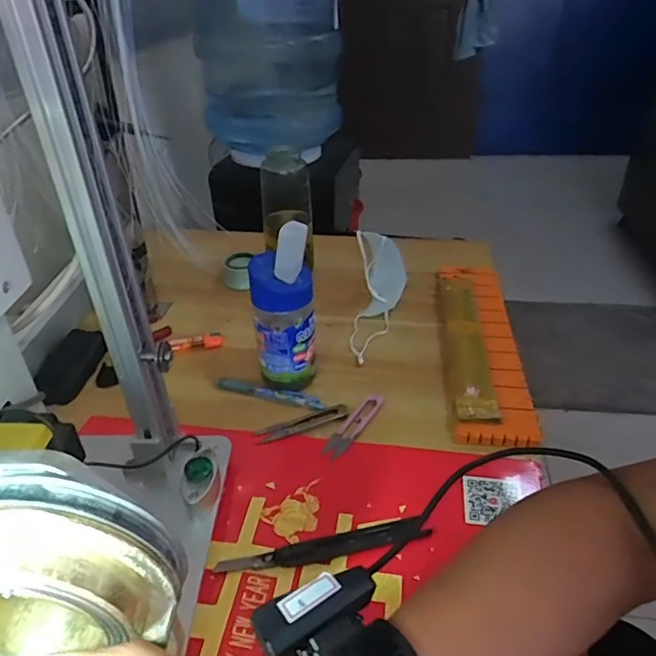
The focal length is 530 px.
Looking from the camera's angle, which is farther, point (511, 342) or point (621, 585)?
point (511, 342)

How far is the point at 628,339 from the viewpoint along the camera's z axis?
170.1 cm

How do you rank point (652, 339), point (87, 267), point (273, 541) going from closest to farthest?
point (87, 267) → point (273, 541) → point (652, 339)

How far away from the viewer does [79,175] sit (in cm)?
32.9

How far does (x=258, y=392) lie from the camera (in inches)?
23.38

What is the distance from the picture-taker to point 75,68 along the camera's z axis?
1.036ft

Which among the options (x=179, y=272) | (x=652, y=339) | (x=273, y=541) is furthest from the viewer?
(x=652, y=339)

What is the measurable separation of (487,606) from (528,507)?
3.08 inches

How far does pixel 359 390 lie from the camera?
0.61m

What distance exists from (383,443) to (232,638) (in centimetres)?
22.2

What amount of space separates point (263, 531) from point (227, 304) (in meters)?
0.36

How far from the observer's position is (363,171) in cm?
221.1

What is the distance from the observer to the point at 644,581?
32.0cm

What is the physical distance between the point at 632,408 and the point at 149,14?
154.7 centimetres

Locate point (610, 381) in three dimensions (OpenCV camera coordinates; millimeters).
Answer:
(831, 156, 1557)

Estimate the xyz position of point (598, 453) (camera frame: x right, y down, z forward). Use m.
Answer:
(0.731, 0.340, 1.432)

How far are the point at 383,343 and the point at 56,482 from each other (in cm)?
47.0

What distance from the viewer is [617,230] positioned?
2165 millimetres

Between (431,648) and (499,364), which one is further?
(499,364)

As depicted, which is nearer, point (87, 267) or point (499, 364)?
point (87, 267)

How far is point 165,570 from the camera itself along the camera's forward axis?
0.25 meters

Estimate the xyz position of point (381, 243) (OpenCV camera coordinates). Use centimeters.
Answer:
(7.5, -11.9, 74.9)

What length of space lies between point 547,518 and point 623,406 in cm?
139.4
